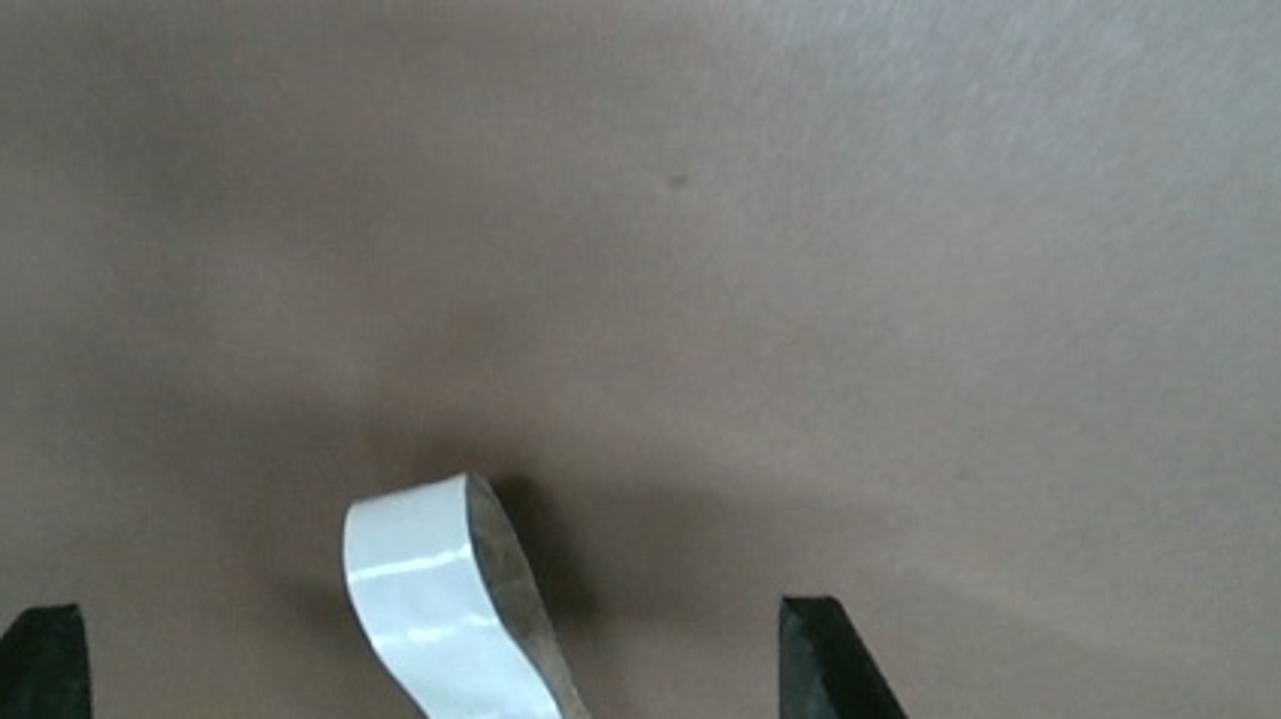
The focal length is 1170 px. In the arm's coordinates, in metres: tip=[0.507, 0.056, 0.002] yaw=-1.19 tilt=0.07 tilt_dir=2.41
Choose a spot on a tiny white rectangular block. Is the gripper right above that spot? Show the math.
Tiny white rectangular block: at (484, 690)
Where the gripper would land: (435, 623)
Offset right in the picture ≈ 0.008 m
Offset up in the picture ≈ -0.004 m
Picture right, in the arm's axes = (cos(yaw), sin(yaw)) = (cos(-1.19), sin(-1.19)) = (0.372, -0.928)
Picture up, in the arm's axes = (-sin(yaw), cos(yaw)) = (0.928, 0.372)
Move = offset right · picture right + offset up · picture up = 0.008 · (0.372, -0.928) + (-0.004) · (0.928, 0.372) = (-0.001, -0.009) m
New position = tip + move = (0.507, 0.056) + (-0.001, -0.009) = (0.506, 0.047) m
Distance to move = √((-0.001)² + (-0.009)²) = 0.009 m
Lined up (within 0.02 m)? 0.009 < 0.02, so yes
